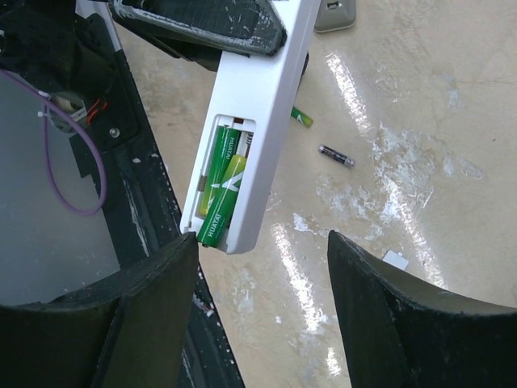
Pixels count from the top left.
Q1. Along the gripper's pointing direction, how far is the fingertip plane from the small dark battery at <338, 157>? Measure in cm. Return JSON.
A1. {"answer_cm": 18.2}

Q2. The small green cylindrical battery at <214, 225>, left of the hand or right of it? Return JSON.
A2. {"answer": "left"}

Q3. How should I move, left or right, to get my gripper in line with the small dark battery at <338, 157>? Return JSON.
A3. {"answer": "right"}

